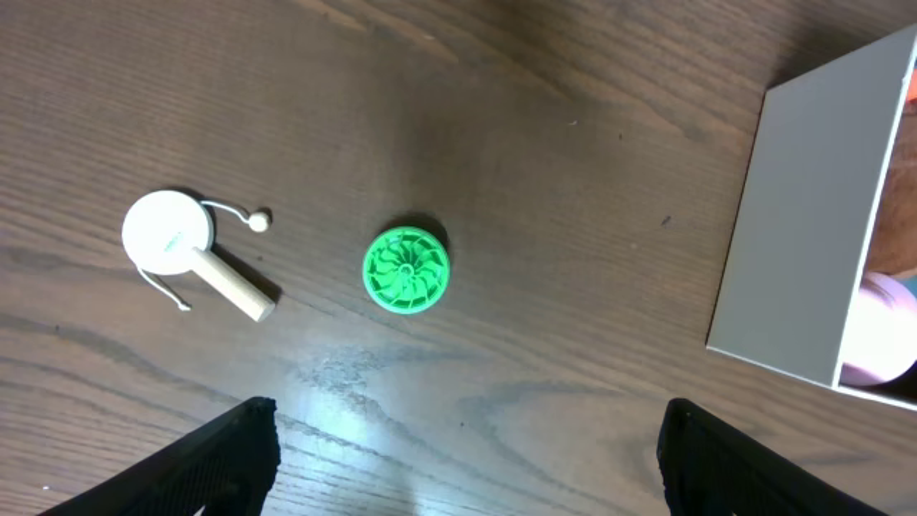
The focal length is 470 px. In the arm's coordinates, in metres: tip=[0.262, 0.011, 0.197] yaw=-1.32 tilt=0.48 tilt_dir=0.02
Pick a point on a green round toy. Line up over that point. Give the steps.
Green round toy: at (406, 263)
Where the gripper would land: (421, 313)
Error right in the picture: about -0.010 m
Error up in the picture: about 0.033 m
Picture right, in the arm's axes = (cos(yaw), sin(yaw)) = (cos(-1.32), sin(-1.32)) = (0.248, -0.969)
Picture up, in the arm's axes = (-sin(yaw), cos(yaw)) = (0.969, 0.248)
Move = error right * picture right + error up * picture up = -0.010 * (0.248, -0.969) + 0.033 * (0.969, 0.248) = (0.029, 0.018) m
Goal = tip + move = (0.262, 0.011) + (0.029, 0.018) = (0.291, 0.029) m
Distance to move = sqrt(0.029^2 + 0.018^2) = 0.034 m
Lined up already (within 0.02 m)? 0.034 >= 0.02, so no
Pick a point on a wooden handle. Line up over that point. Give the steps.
Wooden handle: at (208, 265)
Where the gripper would land: (421, 313)
Error right in the picture: about -0.128 m
Error up in the picture: about 0.030 m
Picture right, in the arm's axes = (cos(yaw), sin(yaw)) = (cos(-1.32), sin(-1.32)) = (0.248, -0.969)
Picture up, in the arm's axes = (-sin(yaw), cos(yaw)) = (0.969, 0.248)
Move = error right * picture right + error up * picture up = -0.128 * (0.248, -0.969) + 0.030 * (0.969, 0.248) = (-0.003, 0.131) m
Goal = tip + move = (0.262, 0.011) + (-0.003, 0.131) = (0.259, 0.142) m
Distance to move = sqrt((-0.003)^2 + 0.131^2) = 0.131 m
Lined up already (within 0.02 m)? 0.131 >= 0.02, so no
